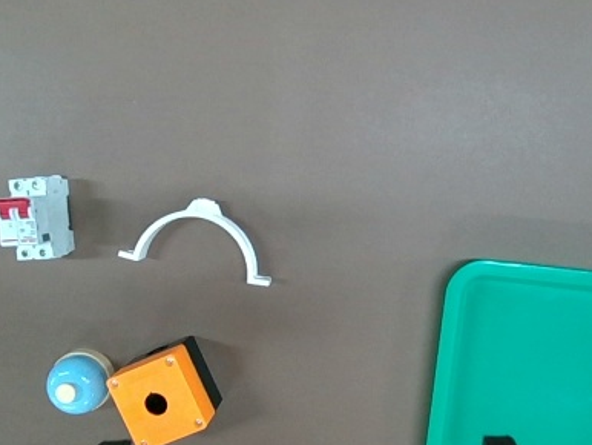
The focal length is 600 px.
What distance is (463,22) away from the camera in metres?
0.548

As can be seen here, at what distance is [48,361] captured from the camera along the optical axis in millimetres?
639

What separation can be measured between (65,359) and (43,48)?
1.016 feet

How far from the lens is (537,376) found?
1.874ft

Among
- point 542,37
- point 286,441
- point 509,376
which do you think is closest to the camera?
point 542,37

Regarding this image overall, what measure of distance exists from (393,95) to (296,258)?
0.184 metres

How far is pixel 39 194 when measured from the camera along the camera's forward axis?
576mm

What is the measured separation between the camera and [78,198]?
2.024 ft

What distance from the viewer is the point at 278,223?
59.2 cm

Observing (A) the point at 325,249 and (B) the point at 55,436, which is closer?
(A) the point at 325,249

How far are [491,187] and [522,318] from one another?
0.437ft

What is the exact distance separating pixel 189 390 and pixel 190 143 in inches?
9.29

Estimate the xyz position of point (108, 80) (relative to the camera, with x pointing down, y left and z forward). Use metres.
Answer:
(-0.139, 0.183, 0.600)

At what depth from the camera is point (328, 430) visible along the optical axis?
60.6 cm

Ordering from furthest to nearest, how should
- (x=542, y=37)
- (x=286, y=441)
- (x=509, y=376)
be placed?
(x=286, y=441), (x=509, y=376), (x=542, y=37)

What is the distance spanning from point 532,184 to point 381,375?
0.241m

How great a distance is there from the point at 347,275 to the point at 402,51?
0.222m

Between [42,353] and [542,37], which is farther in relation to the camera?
[42,353]

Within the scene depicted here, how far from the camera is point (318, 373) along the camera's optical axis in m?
0.602

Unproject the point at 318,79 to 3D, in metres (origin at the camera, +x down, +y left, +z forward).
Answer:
(-0.137, -0.022, 0.572)

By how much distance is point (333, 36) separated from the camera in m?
0.566

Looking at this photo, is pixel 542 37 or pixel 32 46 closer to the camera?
pixel 542 37

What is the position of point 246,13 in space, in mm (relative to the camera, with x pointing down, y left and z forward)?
(-200, 47, 575)
